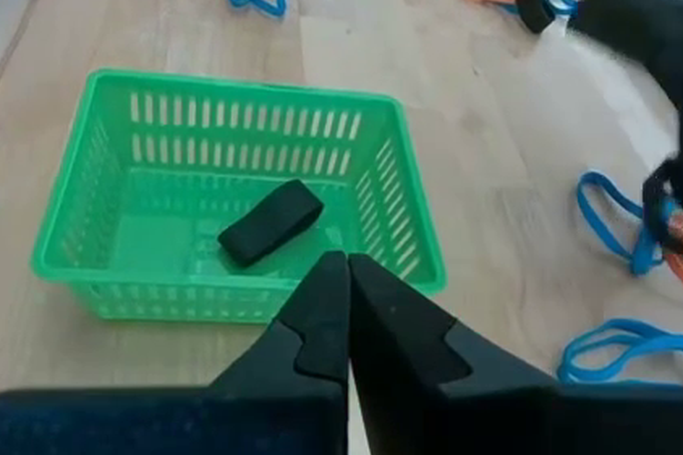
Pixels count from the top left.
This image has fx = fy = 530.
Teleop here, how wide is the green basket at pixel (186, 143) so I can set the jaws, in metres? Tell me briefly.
The breadth of the green basket at pixel (186, 143) is about 0.149 metres.

